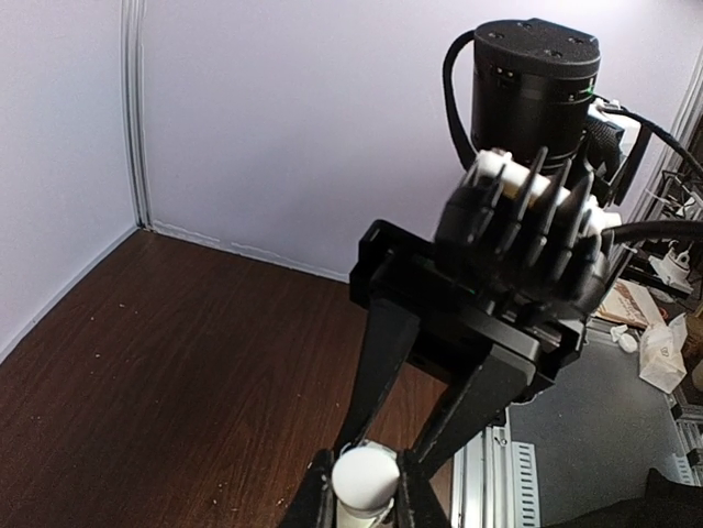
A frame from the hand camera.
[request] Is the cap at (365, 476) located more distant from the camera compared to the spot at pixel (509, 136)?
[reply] nope
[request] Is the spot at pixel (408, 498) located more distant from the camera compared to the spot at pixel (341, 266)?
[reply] nope
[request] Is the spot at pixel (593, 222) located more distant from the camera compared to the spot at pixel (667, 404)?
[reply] nope
